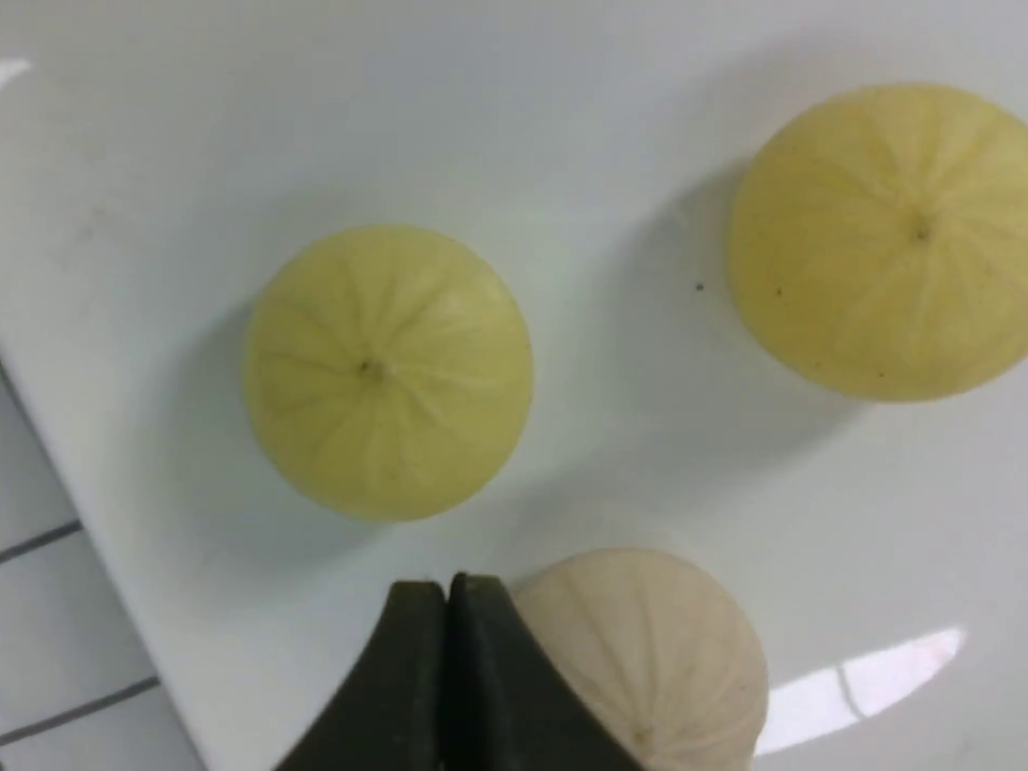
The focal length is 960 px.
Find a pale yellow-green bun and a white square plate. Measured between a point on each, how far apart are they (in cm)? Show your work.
Pale yellow-green bun: at (389, 371), depth ~ 16.3 cm
White square plate: at (141, 194), depth ~ 20.0 cm
Difference across the image ~ 6.4 cm
Depth difference = 20.0 - 16.3 = 3.7 cm
Total distance = sqrt(difference across the image**2 + depth difference**2) = sqrt(6.4**2 + 3.7**2) = 7.4 cm
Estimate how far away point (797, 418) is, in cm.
19.8
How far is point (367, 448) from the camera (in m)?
0.168
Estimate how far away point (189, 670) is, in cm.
21.3
